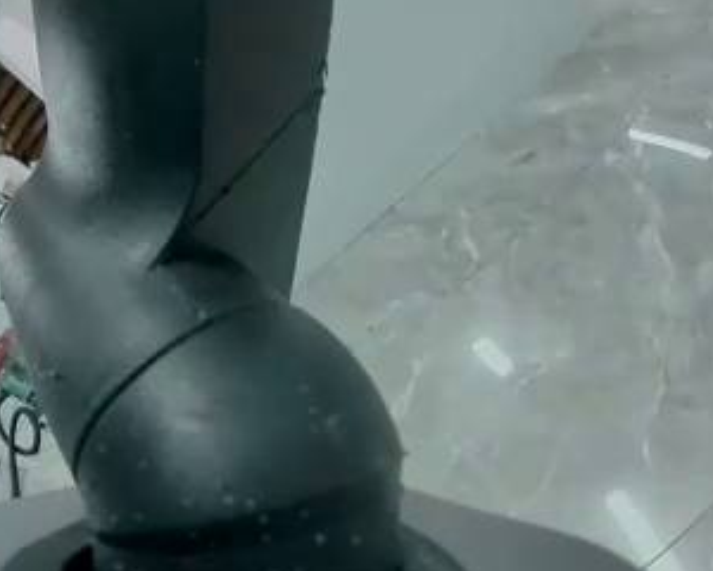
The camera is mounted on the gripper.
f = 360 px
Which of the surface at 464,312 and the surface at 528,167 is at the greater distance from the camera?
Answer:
the surface at 528,167
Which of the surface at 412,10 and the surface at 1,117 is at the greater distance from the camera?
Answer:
the surface at 1,117
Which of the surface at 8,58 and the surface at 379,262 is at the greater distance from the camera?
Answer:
the surface at 8,58
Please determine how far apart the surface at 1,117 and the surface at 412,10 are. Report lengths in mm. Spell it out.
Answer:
five thousand thirty-one millimetres
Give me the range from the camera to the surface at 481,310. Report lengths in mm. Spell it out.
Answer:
five hundred twelve millimetres
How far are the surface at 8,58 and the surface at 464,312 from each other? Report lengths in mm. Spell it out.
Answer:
four thousand four hundred seventy-five millimetres
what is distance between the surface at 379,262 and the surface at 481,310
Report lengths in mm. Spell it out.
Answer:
two hundred forty-one millimetres
